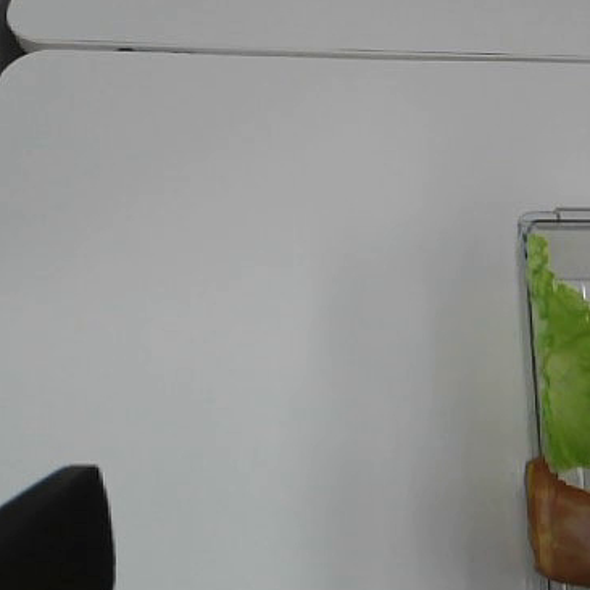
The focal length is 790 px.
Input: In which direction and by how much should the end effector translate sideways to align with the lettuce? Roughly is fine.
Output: 93mm right
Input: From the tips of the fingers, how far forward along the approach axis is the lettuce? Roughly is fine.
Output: about 270mm
